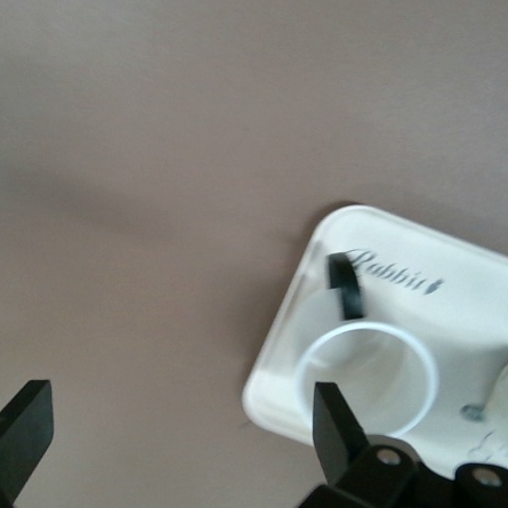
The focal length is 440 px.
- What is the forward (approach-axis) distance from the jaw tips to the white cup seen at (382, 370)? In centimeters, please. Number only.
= 19.8
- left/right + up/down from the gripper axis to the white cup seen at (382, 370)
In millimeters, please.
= right: 154, down: 65
